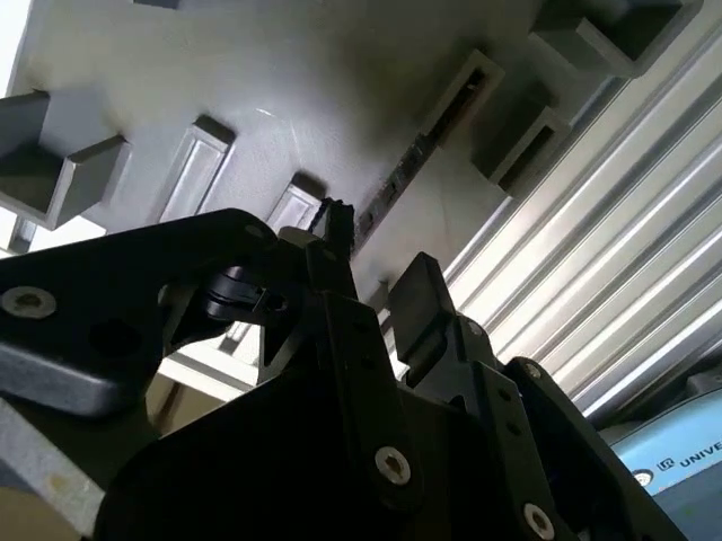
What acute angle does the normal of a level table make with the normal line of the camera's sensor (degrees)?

29 degrees

